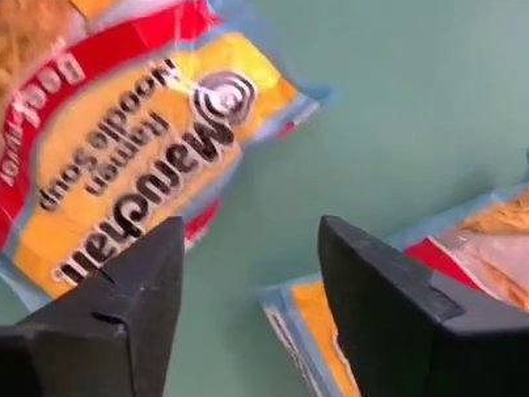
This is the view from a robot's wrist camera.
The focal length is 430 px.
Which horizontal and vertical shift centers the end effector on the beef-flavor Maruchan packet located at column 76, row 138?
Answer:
0.058 m left, 0.017 m up
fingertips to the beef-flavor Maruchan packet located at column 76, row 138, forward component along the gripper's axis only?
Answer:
0.037 m
